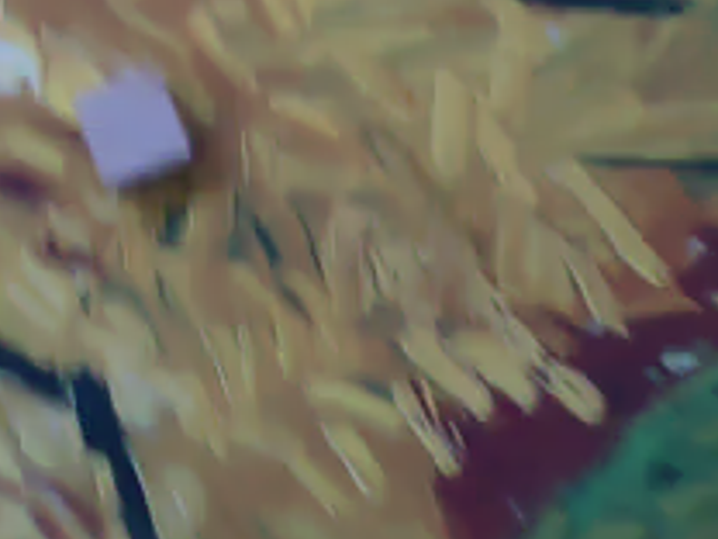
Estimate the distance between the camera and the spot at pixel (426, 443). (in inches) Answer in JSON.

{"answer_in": 21.2}

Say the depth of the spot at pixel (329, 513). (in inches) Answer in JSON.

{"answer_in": 21.2}

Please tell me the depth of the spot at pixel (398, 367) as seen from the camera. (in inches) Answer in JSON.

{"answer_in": 21.1}

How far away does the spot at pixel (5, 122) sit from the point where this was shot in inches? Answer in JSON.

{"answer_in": 20.6}

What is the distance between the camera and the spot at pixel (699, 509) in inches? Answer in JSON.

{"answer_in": 21.5}

